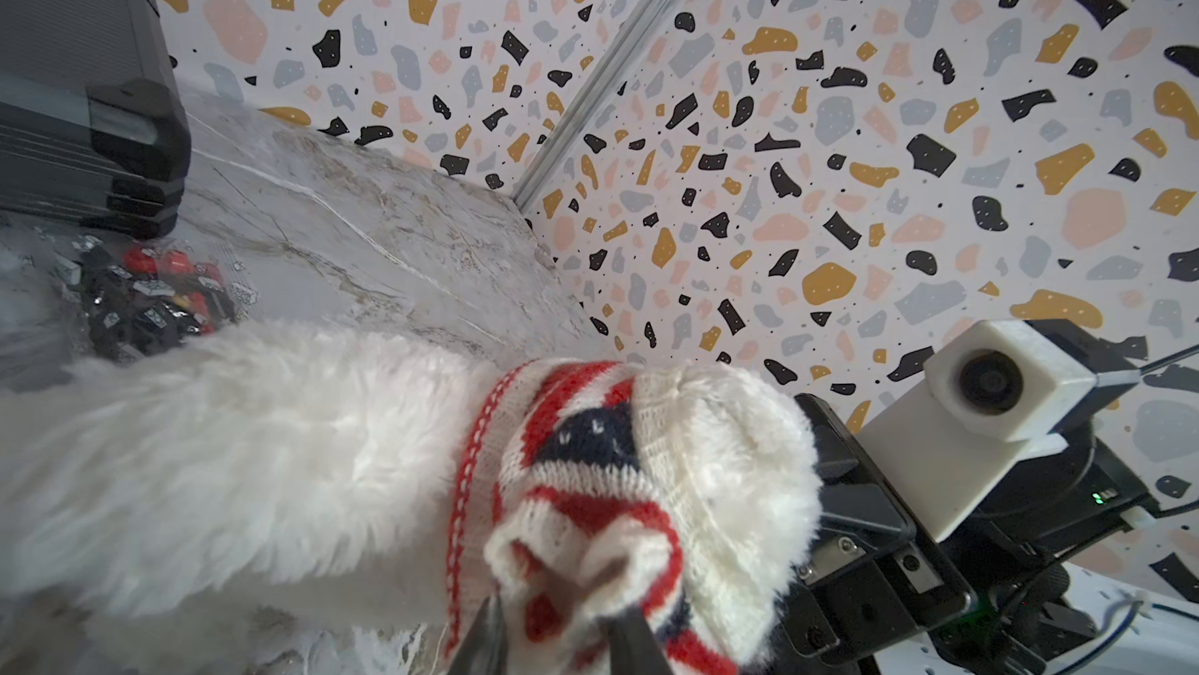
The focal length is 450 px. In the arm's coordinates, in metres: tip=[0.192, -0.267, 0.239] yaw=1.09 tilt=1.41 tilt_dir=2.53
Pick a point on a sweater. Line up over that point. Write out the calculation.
Sweater: pixel (584, 488)
Where the gripper would land: (553, 627)
Error right in the image ≈ -0.004 m
Error up in the image ≈ 0.022 m
Image right, in the arm's axes = (cos(yaw), sin(yaw)) = (cos(1.09), sin(1.09)) = (0.462, 0.887)
Image up, in the arm's axes = (-sin(yaw), cos(yaw)) = (-0.887, 0.462)
Move = error right × image right + error up × image up = -0.004 × (0.462, 0.887) + 0.022 × (-0.887, 0.462) = (-0.021, 0.007) m
New position = tip + move = (0.192, -0.267) + (-0.021, 0.007) = (0.171, -0.260) m
Distance to move = √((-0.021)² + 0.007²) = 0.022 m
Lined up already (within 0.02 m)? 0.022 ≥ 0.02, so no
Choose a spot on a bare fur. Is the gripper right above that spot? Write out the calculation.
Bare fur: pixel (238, 464)
Where the gripper would land: (553, 627)
Error right in the image ≈ -0.068 m
Error up in the image ≈ 0.026 m
Image right, in the arm's axes = (cos(yaw), sin(yaw)) = (cos(1.09), sin(1.09)) = (0.462, 0.887)
Image up, in the arm's axes = (-sin(yaw), cos(yaw)) = (-0.887, 0.462)
Move = error right × image right + error up × image up = -0.068 × (0.462, 0.887) + 0.026 × (-0.887, 0.462) = (-0.054, -0.048) m
New position = tip + move = (0.192, -0.267) + (-0.054, -0.048) = (0.138, -0.315) m
Distance to move = √((-0.054)² + (-0.048)²) = 0.072 m
Lined up (within 0.02 m)? 0.072 ≥ 0.02, so no
